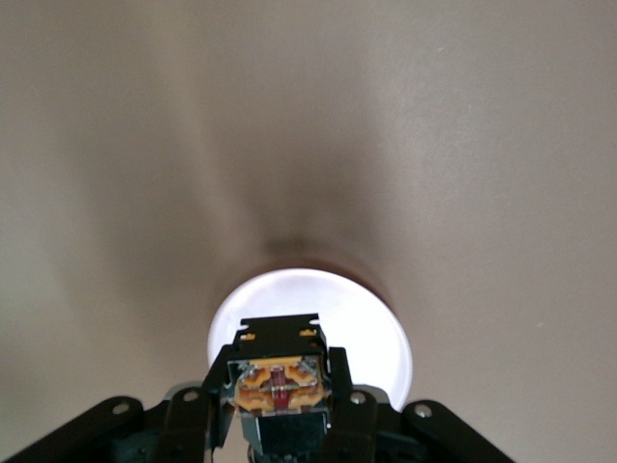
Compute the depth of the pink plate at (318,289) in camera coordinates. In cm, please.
About 32.7 cm.
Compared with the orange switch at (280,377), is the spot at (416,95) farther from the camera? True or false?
True.
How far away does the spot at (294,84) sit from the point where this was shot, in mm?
About 296 mm.
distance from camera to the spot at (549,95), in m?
About 0.272 m.
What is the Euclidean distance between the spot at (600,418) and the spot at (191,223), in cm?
About 40.3 cm.
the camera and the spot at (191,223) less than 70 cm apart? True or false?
True.
